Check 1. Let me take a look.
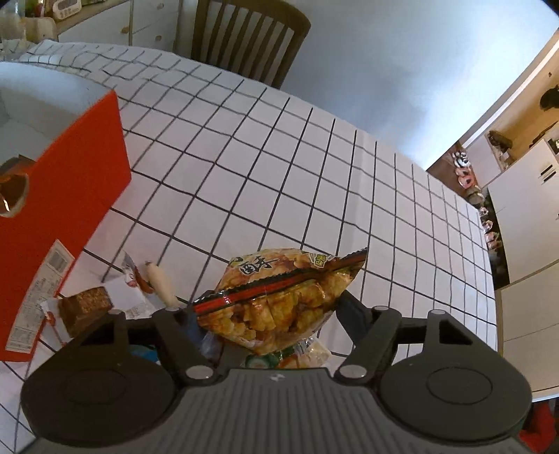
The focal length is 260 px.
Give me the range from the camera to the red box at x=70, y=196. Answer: 14.0 cm
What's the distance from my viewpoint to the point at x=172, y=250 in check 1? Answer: 21.1 cm
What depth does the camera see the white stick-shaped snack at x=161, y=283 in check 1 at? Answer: 18.5 cm
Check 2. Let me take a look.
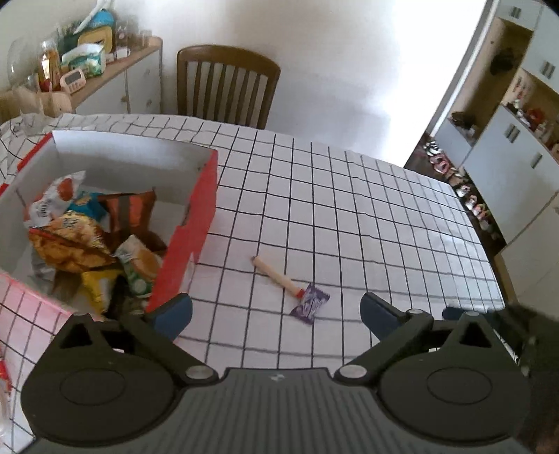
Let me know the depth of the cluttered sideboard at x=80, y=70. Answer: 45.8 cm
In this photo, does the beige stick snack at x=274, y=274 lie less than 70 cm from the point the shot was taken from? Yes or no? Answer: yes
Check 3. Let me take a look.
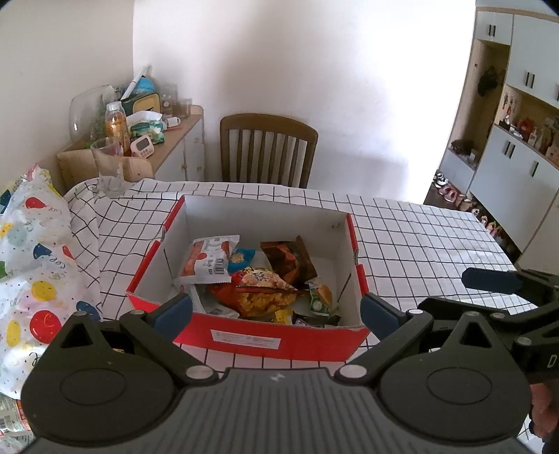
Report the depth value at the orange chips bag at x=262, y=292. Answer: 30.7 cm
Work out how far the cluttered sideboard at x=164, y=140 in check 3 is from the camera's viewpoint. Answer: 76.5 cm
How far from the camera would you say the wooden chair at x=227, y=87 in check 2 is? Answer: 95.6 cm
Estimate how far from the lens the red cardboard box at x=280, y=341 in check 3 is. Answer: 27.6 cm
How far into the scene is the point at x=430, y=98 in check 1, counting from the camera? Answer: 79.2 cm
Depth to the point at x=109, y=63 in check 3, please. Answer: 70.5 cm
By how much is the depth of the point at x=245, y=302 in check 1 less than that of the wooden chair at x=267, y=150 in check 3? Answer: 105.7 cm
